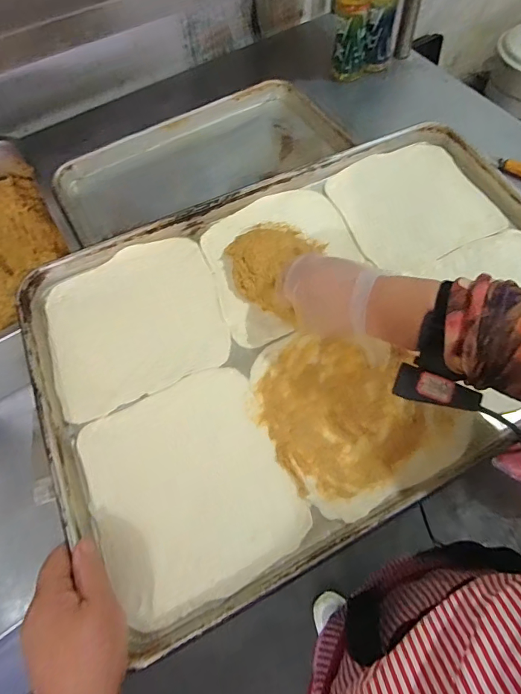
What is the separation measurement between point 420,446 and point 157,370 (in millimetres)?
280

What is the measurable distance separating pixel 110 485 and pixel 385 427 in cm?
26.4

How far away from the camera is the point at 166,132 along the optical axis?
2.123ft

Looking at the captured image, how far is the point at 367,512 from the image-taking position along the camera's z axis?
0.41 meters

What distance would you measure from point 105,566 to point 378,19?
1009 millimetres

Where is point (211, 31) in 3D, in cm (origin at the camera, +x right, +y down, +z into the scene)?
(-11.4, -73.0, 93.0)

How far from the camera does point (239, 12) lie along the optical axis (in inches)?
36.11

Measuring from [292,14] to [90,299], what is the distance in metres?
0.96

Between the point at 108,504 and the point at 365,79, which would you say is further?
the point at 365,79

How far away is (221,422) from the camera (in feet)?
1.50

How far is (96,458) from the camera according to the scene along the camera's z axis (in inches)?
17.59

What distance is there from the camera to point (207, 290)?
0.51 m

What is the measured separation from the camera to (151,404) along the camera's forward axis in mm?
469

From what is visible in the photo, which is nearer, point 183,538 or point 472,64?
point 183,538

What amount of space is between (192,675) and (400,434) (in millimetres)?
1131

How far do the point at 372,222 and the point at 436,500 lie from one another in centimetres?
100.2

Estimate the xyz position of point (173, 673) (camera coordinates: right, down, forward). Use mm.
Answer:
(-209, 800, 1233)

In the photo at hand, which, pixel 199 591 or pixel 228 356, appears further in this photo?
pixel 228 356

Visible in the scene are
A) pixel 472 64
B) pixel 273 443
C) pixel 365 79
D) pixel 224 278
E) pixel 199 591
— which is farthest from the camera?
pixel 472 64

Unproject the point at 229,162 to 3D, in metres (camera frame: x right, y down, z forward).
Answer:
(-0.048, -0.288, 0.648)

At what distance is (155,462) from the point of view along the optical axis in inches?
17.43

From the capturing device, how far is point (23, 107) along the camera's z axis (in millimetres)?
880

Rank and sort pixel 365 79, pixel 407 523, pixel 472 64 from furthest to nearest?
pixel 472 64, pixel 407 523, pixel 365 79
